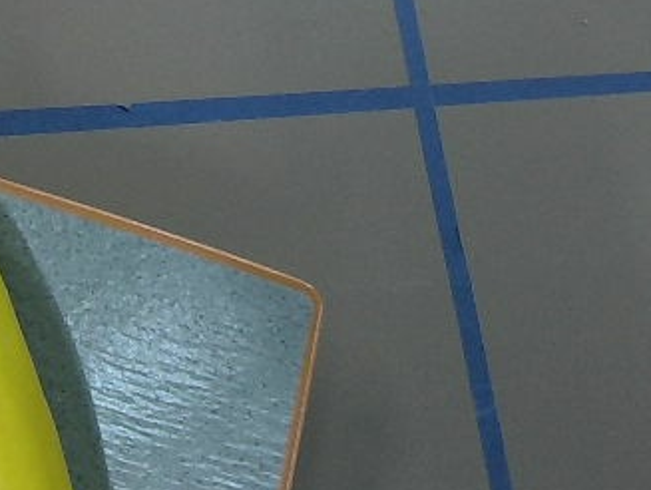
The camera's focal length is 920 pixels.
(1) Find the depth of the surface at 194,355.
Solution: It's about 30.2 centimetres away.
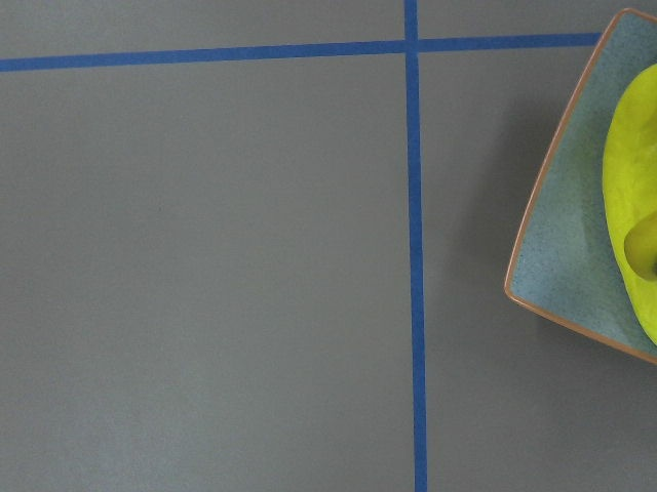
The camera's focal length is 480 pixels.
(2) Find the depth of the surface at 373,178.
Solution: It's about 38.2 centimetres away.
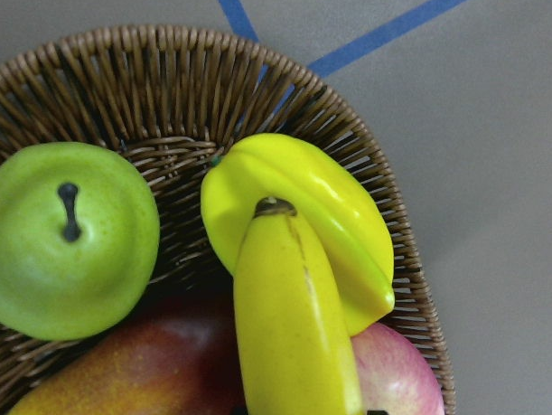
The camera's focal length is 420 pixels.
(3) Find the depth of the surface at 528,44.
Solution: It's about 26.5 centimetres away.
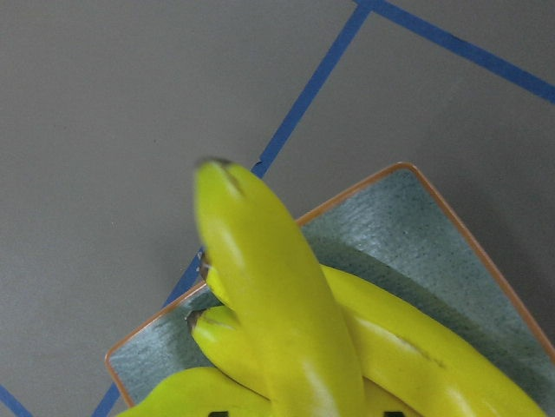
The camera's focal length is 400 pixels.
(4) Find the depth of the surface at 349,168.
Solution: It's about 27.6 centimetres away.
